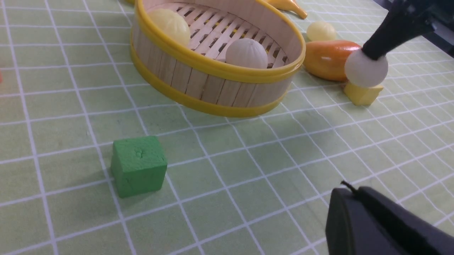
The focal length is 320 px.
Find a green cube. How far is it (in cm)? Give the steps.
Location: (139, 160)
Edges: (112, 171), (166, 158)
Size in pixels = √((166 − 112)² + (171 − 158)²) = 56 px
True size ≈ 4.6 cm
Depth = focal length × true size ÷ size in pixels = 320 × 4.6 ÷ 56 = 26.3 cm
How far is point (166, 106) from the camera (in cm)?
35.1
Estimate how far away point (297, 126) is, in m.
0.40
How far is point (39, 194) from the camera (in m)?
0.24
